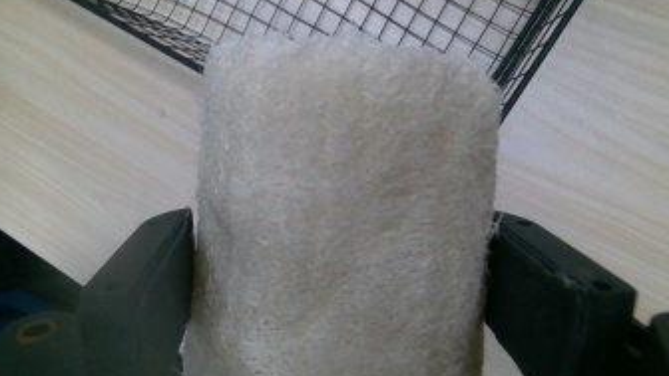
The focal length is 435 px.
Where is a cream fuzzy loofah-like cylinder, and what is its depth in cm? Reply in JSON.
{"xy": [341, 241], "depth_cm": 6.7}
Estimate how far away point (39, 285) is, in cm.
42.9
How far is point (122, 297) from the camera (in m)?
0.067
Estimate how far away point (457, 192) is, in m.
0.069
